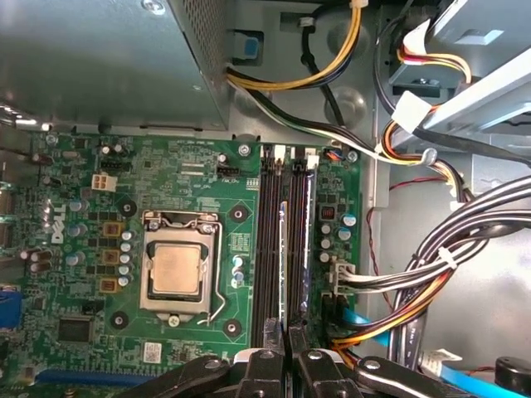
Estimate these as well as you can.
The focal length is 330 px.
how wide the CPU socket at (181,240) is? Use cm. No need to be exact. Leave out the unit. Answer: 5
